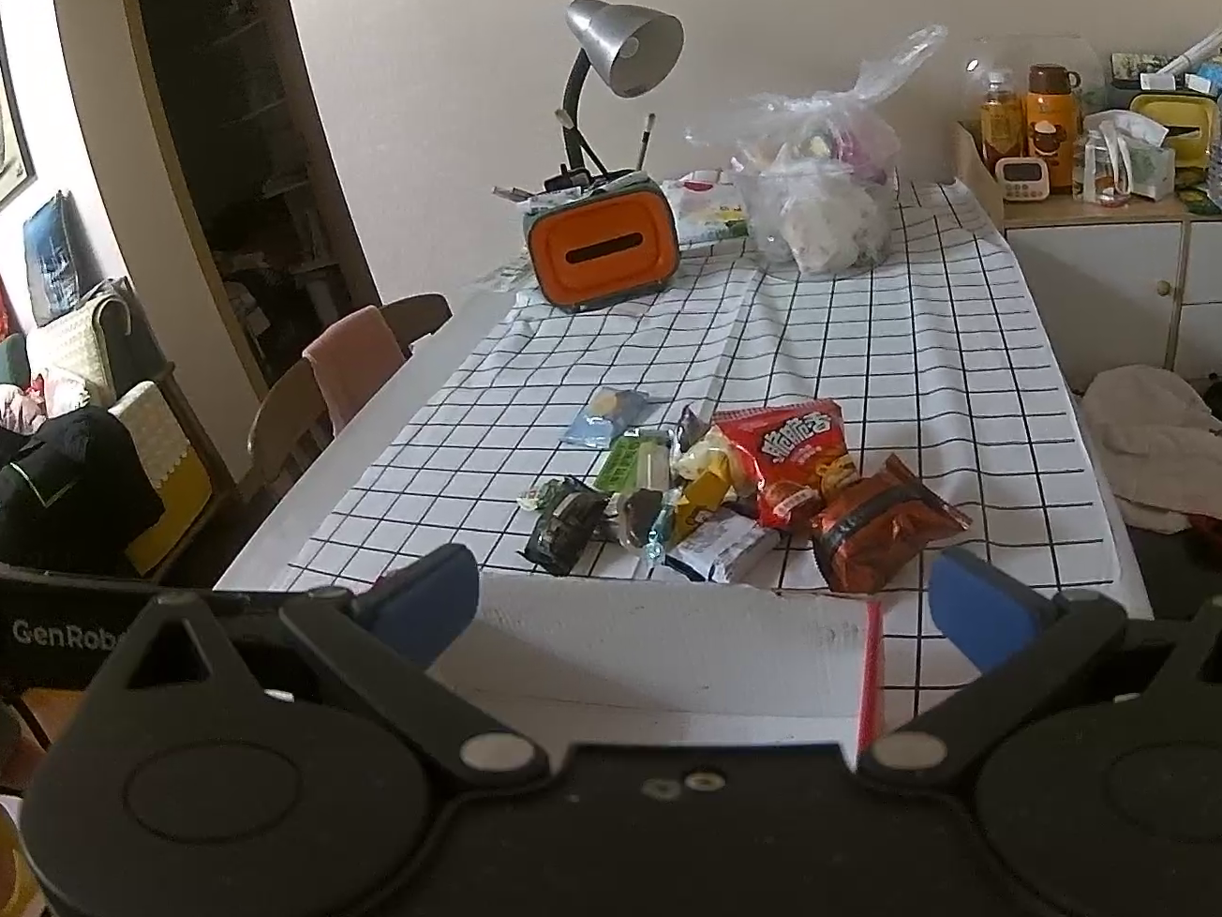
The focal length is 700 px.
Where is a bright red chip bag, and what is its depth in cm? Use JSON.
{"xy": [792, 451], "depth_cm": 50.0}
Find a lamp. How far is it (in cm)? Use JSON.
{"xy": [630, 44], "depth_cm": 86.7}
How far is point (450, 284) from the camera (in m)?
1.44
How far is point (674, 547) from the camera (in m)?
0.49
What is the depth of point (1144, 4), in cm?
91.8
